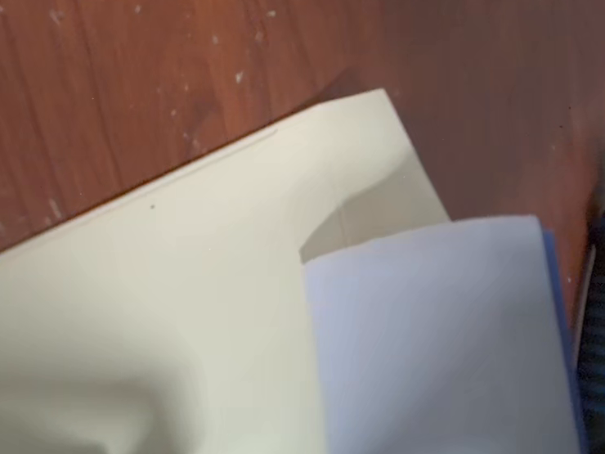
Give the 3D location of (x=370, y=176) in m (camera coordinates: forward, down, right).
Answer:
(0.154, -0.013, 0.016)

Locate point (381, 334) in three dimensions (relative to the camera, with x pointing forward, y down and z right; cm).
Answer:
(13.5, 2.3, 1.6)

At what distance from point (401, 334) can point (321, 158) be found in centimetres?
4.2

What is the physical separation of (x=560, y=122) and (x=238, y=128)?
0.198 m

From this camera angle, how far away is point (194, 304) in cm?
10.9

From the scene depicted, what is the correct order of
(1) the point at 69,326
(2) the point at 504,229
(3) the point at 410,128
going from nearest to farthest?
(1) the point at 69,326 → (2) the point at 504,229 → (3) the point at 410,128

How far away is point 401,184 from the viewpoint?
0.167 m

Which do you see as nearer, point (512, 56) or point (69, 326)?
point (69, 326)

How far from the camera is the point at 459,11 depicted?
193mm

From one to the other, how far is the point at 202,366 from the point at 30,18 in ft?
0.227

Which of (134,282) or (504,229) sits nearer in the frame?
(134,282)

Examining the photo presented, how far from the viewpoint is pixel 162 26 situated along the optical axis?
10.1 centimetres

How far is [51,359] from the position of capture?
0.281 ft

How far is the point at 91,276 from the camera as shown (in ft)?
0.298

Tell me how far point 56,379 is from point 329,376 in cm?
7.0

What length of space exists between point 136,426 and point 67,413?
0.049 feet

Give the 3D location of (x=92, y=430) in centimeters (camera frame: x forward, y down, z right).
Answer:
(9.2, 3.3, -3.7)

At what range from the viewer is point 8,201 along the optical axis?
3.10 inches

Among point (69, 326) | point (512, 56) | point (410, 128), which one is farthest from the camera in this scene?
point (512, 56)

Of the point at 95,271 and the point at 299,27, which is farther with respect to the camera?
the point at 299,27

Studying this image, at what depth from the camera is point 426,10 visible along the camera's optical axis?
177mm

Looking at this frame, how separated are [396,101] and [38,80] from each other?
109mm

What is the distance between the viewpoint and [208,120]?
0.110 m
